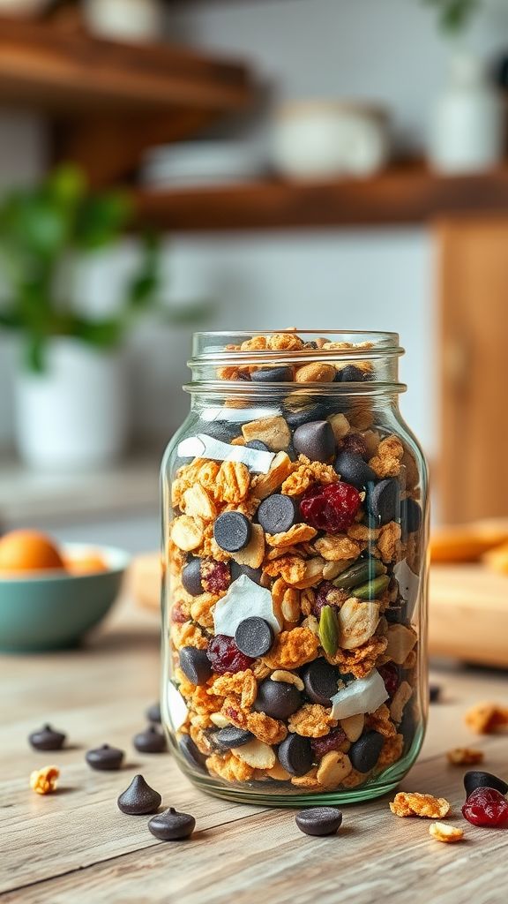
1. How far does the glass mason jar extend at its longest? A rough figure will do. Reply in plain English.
Maybe 6 inches.
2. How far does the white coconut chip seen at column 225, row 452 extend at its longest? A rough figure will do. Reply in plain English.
Maybe 1 inch.
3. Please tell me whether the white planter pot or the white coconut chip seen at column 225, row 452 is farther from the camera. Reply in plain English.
The white planter pot is more distant.
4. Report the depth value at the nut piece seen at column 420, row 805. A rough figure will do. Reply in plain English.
It's 23 inches away.
